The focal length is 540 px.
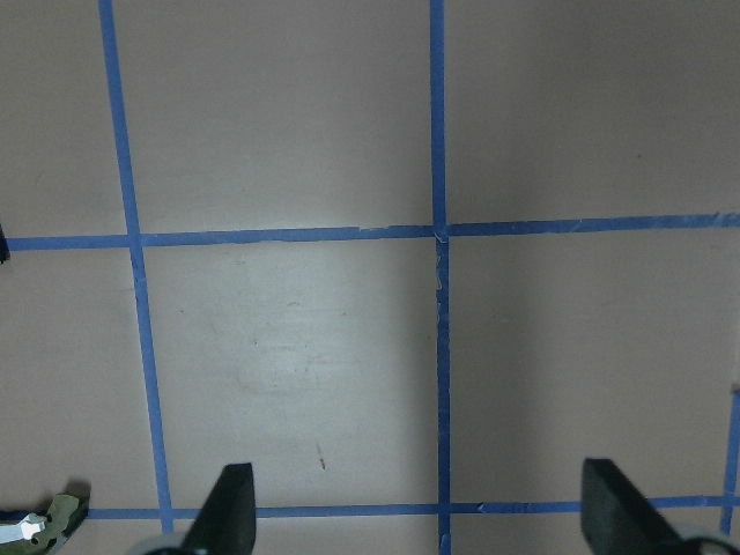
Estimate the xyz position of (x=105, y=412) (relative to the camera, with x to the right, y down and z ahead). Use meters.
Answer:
(-0.225, 0.112, 0.451)

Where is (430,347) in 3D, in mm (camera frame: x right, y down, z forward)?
(47, 55, 435)

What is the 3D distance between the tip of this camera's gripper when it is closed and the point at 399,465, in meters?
0.313

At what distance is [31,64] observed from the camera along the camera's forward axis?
0.399 metres

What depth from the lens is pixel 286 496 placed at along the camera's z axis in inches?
18.27

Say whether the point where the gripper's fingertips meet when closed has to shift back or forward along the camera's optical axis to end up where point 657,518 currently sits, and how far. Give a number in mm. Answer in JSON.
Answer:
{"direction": "back", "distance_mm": 47}

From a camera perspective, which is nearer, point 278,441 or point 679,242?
point 679,242

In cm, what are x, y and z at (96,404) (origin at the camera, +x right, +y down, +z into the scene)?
(-23.2, 10.5, 45.0)

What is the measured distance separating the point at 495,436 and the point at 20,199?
42.7 centimetres

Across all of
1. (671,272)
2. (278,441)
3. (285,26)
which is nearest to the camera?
(285,26)

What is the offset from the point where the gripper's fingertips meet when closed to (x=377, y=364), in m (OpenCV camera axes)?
(-0.009, 0.012, 0.279)

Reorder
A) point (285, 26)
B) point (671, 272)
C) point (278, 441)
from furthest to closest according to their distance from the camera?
point (278, 441), point (671, 272), point (285, 26)

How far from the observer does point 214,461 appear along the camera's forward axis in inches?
18.06

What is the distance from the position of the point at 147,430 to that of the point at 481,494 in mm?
290

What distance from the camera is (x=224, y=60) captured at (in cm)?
39.6

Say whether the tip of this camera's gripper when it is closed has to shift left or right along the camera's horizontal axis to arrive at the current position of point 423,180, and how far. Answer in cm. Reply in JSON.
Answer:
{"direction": "right", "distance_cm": 2.6}

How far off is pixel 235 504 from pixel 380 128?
0.326 meters

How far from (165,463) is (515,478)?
29.9 centimetres

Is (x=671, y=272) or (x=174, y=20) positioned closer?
(x=174, y=20)

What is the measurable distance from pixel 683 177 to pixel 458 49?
7.72 inches

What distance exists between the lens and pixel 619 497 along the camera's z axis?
0.403 ft

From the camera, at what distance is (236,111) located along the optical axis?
40.3 centimetres

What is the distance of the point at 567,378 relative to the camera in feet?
1.438

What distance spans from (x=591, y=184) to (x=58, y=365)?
45.2cm

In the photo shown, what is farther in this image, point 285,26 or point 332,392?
point 332,392

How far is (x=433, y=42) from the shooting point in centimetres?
39.1

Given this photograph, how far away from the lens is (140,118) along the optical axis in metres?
0.406
